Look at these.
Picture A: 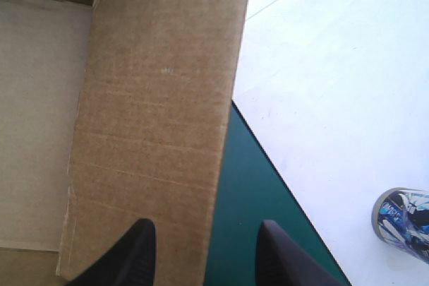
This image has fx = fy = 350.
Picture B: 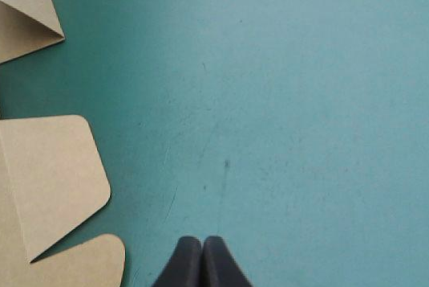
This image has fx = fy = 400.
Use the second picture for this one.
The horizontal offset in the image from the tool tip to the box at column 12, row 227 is 19.9cm left.
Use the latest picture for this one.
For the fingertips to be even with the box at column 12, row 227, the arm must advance 27.2cm.
